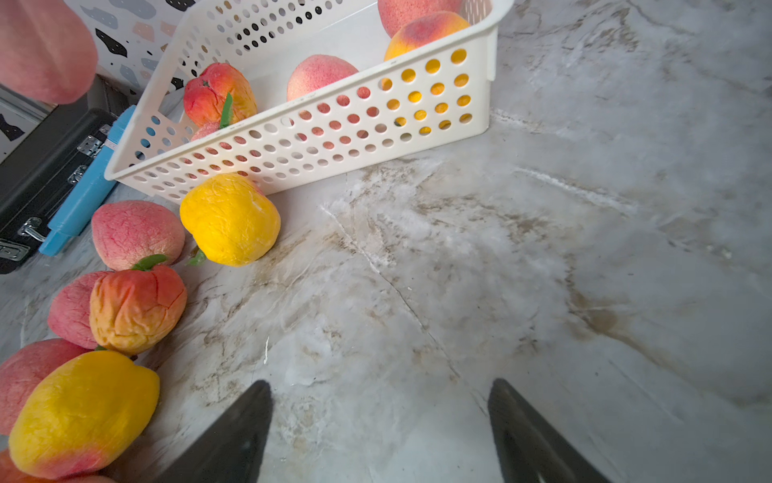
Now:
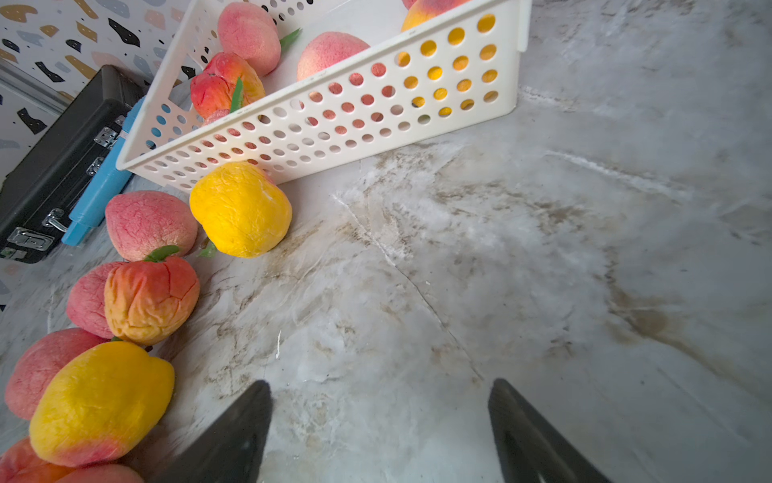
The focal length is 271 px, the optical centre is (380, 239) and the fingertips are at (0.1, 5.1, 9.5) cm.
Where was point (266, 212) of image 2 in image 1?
[255, 222]
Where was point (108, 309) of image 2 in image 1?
[93, 318]
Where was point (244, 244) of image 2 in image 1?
[233, 252]
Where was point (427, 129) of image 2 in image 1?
[409, 146]
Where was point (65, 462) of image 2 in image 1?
[45, 474]
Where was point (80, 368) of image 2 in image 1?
[64, 377]
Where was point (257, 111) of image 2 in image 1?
[249, 127]
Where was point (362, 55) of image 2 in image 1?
[349, 79]
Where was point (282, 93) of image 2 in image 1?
[273, 112]
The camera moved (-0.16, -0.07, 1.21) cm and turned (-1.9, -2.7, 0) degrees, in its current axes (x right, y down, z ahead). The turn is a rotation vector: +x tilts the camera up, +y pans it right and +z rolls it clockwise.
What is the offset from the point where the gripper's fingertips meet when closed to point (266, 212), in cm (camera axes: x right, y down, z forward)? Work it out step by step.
Match in image 1: (255, 222)
Lens distortion: small
Corrected for the turn = (255, 222) rotated by (1.9, 2.7, 0) degrees = (270, 213)
Disparity in x = 270 - 266 = 4 px, too small to triangulate
Depth ≈ 20.1 cm
Right of the camera = (x - centre x) × depth / focal length = (266 - 380) × 20.1 / 271 = -8.5 cm
Down from the camera = (y - centre y) × depth / focal length = (212 - 239) × 20.1 / 271 = -2.0 cm
Offset = (right, down, depth) - fingertips = (-8.5, -2.0, 20.1) - (0.1, 5.1, 9.5) = (-8.6, -7.1, 10.6) cm
Between the fingers? no
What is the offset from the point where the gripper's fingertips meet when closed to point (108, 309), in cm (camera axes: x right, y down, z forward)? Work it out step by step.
Match in image 1: (93, 318)
Lens distortion: small
Corrected for the turn = (93, 318) rotated by (1.9, 2.7, 0) degrees = (121, 305)
Disparity in x = 121 - 108 = 13 px
Pixels from centre = 121 - 380 = -259 px
Depth = (focal length × move right - pixels from centre × move ahead) / disparity = (271 × (-0.16) - (-259) × 1.21) / 13 = (-43.36 - (-313.39)) / 13 = 270.03 / 13 = 20.8 cm
Right of the camera ≈ -20.9 cm
Down from the camera ≈ 5.0 cm
Offset = (right, down, depth) - fingertips = (-20.9, 5.0, 20.8) - (0.1, 5.1, 9.5) = (-21.0, -0.1, 11.3) cm
Between the fingers? no
